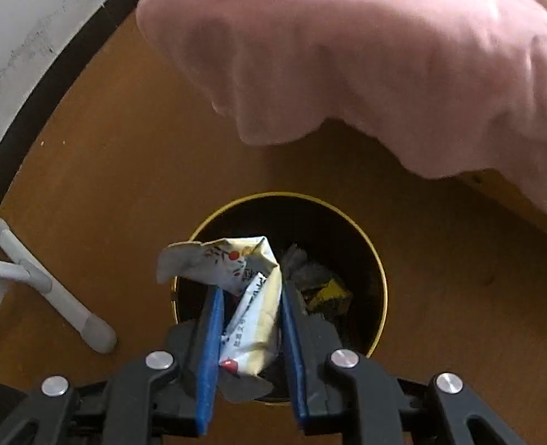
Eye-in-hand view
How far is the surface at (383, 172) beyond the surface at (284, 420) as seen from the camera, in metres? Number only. 0.091
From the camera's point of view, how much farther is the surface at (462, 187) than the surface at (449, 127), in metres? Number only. 0.346
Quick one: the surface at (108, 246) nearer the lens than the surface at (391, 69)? no
